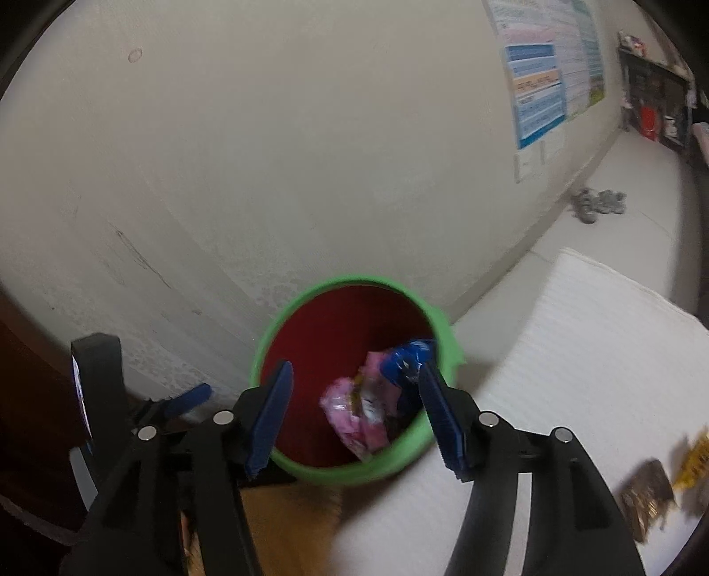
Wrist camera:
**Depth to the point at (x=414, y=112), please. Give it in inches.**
Close to 14.5 inches.

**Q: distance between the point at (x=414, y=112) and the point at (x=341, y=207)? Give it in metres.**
I'd say 0.209 metres.

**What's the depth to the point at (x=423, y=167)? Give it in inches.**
The camera is 17.4 inches from the point at (x=423, y=167).

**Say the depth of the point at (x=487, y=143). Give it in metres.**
Roughly 0.480 metres.

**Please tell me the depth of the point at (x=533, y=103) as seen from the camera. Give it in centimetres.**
47.0 centimetres or so.

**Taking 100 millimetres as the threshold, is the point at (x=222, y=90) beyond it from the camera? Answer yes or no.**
Yes.

